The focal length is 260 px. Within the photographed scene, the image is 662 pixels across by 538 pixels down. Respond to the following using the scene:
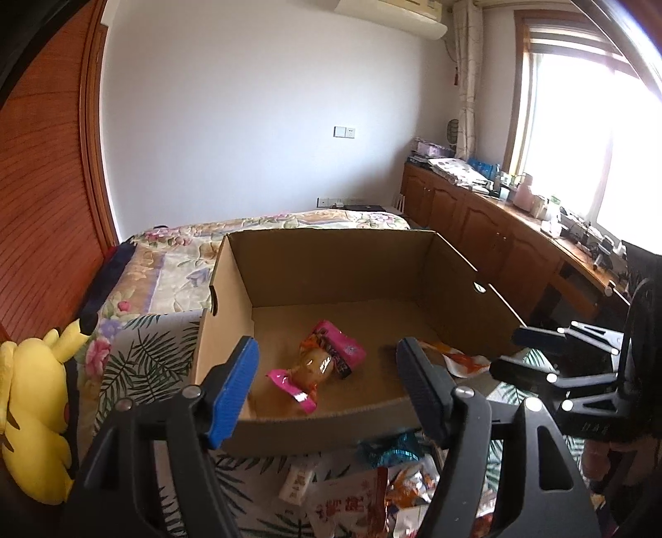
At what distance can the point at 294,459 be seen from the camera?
0.20 meters

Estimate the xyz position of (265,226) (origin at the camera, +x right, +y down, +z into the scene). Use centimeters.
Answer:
(-29.3, -22.6, 113.5)

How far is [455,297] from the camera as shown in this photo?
1.045 feet

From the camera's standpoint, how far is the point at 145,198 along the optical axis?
61.31 inches

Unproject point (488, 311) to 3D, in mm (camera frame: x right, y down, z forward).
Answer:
(189, 43, 258)

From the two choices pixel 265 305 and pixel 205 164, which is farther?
pixel 205 164

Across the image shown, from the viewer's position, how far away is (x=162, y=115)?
1.24m

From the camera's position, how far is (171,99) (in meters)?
1.20

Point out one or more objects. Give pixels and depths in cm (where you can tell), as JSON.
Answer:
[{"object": "yellow plush toy", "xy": [33, 406]}, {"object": "orange snack packet", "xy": [459, 358]}, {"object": "open cardboard box", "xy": [331, 265], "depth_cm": 35.5}, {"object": "pink snack packet", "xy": [319, 366], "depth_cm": 26.4}]

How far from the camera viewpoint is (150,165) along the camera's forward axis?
1.42m

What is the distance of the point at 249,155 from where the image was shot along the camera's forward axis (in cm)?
166.1

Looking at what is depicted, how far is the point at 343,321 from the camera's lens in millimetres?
366

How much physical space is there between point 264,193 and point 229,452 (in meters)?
1.93

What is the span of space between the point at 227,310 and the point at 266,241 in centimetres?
10.8

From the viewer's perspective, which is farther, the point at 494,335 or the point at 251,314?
the point at 251,314

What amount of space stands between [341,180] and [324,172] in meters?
0.17

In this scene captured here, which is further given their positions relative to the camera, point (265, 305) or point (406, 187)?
point (406, 187)

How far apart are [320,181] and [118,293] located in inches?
66.29
